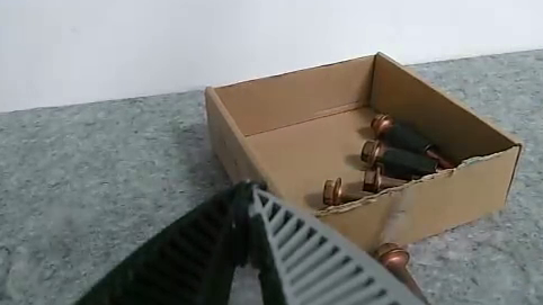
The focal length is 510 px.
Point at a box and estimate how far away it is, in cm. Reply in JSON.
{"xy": [290, 132], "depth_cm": 40.6}
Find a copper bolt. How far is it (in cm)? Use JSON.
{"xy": [394, 257], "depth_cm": 27.2}
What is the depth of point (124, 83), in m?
0.47
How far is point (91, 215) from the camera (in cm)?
32.9
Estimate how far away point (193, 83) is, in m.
0.48
